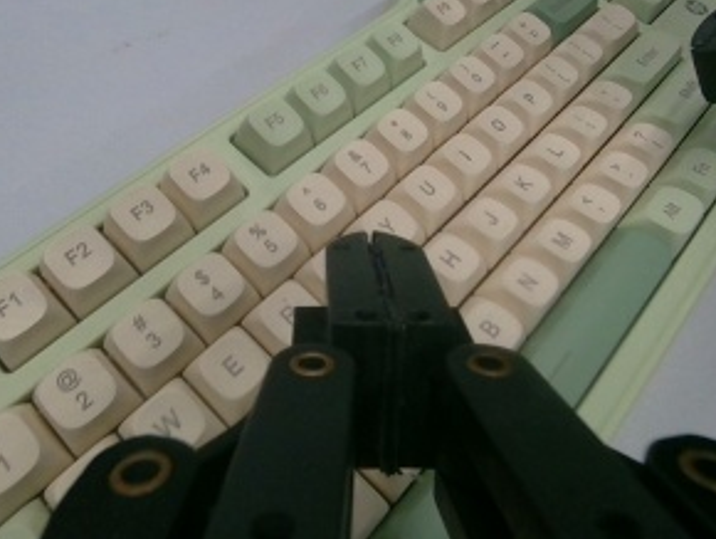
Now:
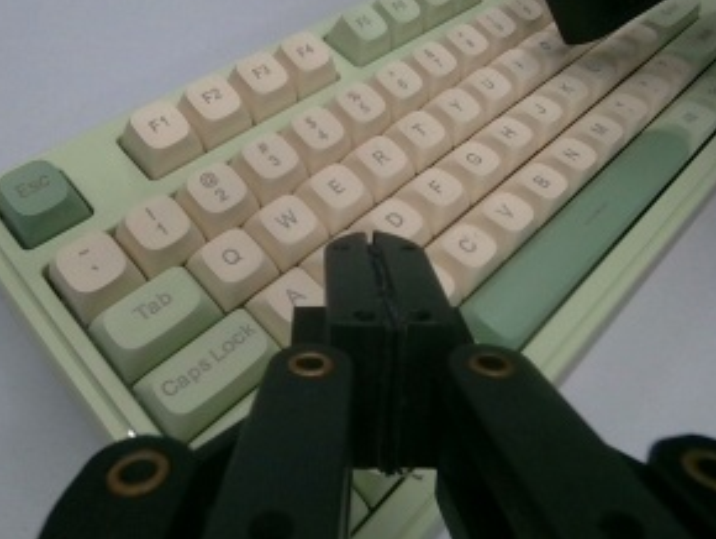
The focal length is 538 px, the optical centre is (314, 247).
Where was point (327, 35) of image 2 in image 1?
[234, 137]
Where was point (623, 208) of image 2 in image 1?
[590, 355]
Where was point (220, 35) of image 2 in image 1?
[129, 117]
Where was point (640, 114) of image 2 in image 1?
[612, 213]
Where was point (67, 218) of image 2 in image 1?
out of view
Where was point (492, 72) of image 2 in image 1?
[432, 172]
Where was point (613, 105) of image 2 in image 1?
[579, 201]
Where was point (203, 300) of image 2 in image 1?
out of view
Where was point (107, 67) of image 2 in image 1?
out of view
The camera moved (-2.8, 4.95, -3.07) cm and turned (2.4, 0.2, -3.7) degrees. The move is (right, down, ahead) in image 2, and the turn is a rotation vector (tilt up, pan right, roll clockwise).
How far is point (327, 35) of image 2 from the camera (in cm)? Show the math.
In image 1: (234, 137)
Lens distortion: small
With the camera's turn undone = (234, 137) rotated by (-2.4, -0.2, 3.7) degrees = (239, 155)
Shift in y = 155 − 35 = 120 px
Pixels from centre = 155 − 247 = -92 px
Depth = (focal length × move down − pixels from centre × move ahead) ÷ shift = (538 × 4.95 − (-92) × (-3.07)) ÷ 120 = (2663.1 − 282.44) ÷ 120 = 2380.66 ÷ 120 = 19.8 cm
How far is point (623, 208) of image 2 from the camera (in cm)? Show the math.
In image 1: (590, 355)
Lens distortion: small
With the camera's turn undone = (590, 355) rotated by (-2.4, -0.2, 3.7) degrees = (582, 396)
Shift in y = 396 − 208 = 188 px
Pixels from centre = 396 − 247 = 149 px
Depth = (focal length × move down − pixels from centre × move ahead) ÷ shift = (538 × 4.95 − 149 × (-3.07)) ÷ 188 = (2663.1 − (-457.43)) ÷ 188 = 3120.53 ÷ 188 = 16.6 cm
